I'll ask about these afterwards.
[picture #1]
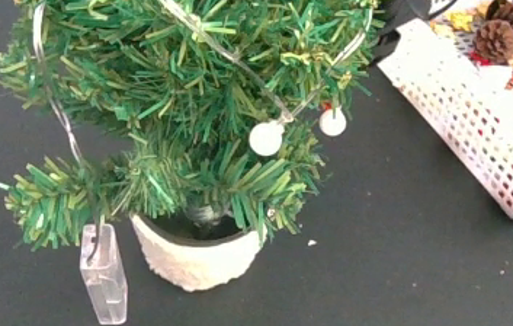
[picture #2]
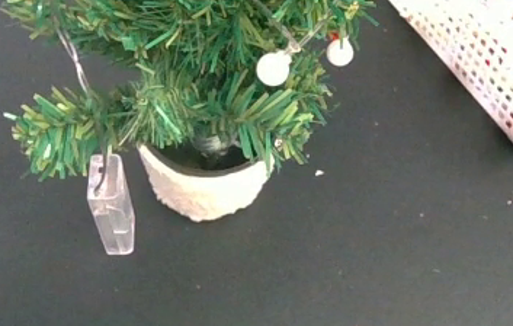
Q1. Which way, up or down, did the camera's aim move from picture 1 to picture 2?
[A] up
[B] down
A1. B

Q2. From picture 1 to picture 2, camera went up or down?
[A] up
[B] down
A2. B

